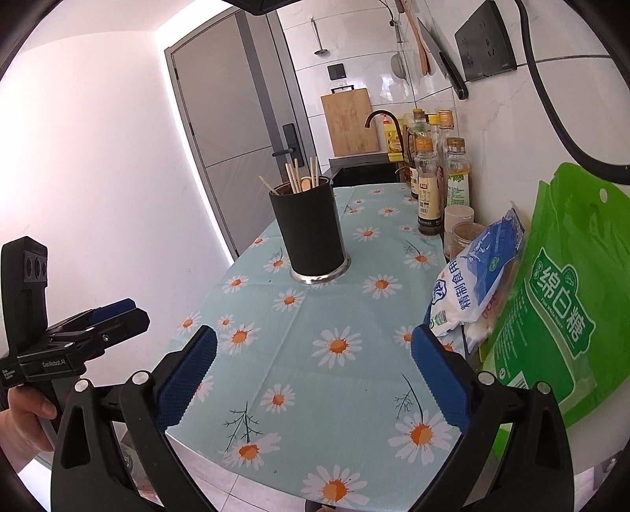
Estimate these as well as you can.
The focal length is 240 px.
The spot at x=398, y=352 is how far from the camera? Report lengths in centimetres. Answer: 26.4 cm.
What's the depth to the spot at x=147, y=289? Report lengths in centimetres. Answer: 127.6 cm.
the camera and the spot at x=155, y=270 less than 70 cm apart? Answer yes or no. Answer: No.
How far away from the viewer does the spot at x=256, y=104 sit? Report lengths in centimetres. Answer: 121.7 cm.
Please give distance of the spot at x=398, y=352 from the spot at x=256, y=104. Report lengths in centimetres. Answer: 149.4 cm.
Find the depth of the spot at x=506, y=337. Report lengths in centimetres. Answer: 15.2 cm.
